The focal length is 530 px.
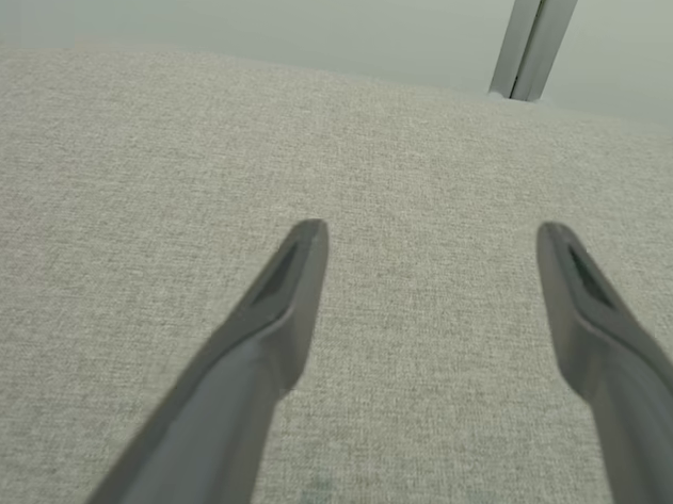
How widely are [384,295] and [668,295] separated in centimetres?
13.5

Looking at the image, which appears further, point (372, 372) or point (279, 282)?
point (372, 372)

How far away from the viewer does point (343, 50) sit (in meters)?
0.66

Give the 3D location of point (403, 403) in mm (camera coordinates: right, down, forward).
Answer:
(23, 52, 181)

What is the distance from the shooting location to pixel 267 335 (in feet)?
0.27

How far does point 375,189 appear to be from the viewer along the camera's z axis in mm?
264

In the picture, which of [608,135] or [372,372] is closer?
[372,372]

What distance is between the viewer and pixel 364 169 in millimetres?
276

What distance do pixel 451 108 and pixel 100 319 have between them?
258 millimetres

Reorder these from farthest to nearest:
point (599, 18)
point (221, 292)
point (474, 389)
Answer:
point (599, 18)
point (221, 292)
point (474, 389)

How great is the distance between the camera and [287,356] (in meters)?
0.09

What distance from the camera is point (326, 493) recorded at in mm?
161

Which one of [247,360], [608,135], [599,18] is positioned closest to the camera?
[247,360]

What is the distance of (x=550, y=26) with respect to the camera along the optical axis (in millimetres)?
609

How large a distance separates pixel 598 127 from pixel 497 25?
0.31 m

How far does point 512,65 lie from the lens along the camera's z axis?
65.0 cm

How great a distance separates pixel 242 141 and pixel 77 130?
81mm

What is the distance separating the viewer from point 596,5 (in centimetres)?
58.2

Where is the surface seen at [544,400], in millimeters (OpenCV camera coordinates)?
(75, 54, 185)

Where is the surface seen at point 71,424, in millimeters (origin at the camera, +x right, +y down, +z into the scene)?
(-78, 51, 172)

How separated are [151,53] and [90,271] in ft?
0.71

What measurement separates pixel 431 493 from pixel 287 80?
0.28m

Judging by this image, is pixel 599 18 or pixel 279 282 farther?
pixel 599 18
